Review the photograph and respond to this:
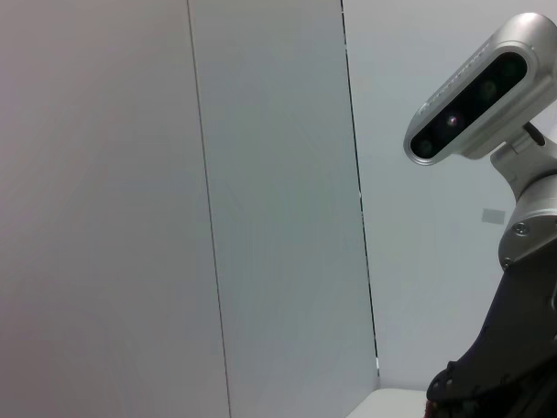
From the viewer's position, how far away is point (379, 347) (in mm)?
902

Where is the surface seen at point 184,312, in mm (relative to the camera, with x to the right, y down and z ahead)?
(-86, 95, 513)

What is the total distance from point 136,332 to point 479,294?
0.557 metres

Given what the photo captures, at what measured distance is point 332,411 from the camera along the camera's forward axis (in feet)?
2.494

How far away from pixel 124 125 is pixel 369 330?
0.577 m

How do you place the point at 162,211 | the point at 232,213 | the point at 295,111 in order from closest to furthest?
the point at 162,211 → the point at 232,213 → the point at 295,111

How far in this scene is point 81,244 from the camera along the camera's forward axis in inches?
16.44

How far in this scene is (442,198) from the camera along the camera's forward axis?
2.767ft

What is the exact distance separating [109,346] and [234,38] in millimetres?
353

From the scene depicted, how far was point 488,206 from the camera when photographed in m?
0.817

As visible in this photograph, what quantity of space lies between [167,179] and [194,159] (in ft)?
0.151

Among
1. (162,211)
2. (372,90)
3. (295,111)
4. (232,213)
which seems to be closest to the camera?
(162,211)

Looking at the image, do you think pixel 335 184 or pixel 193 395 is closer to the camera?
pixel 193 395

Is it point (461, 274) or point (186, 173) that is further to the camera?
point (461, 274)

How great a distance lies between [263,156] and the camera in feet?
2.133

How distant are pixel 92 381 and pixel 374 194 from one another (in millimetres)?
573

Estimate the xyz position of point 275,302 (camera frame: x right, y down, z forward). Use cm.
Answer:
(-0.4, 10.9, 65.2)

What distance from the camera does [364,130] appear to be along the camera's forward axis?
88.0 cm

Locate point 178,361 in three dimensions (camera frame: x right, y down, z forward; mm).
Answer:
(-90, 137, 503)

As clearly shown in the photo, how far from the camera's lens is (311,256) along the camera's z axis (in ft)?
2.422

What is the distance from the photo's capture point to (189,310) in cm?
51.9

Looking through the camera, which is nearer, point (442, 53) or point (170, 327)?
point (170, 327)

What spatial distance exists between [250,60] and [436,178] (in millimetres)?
360
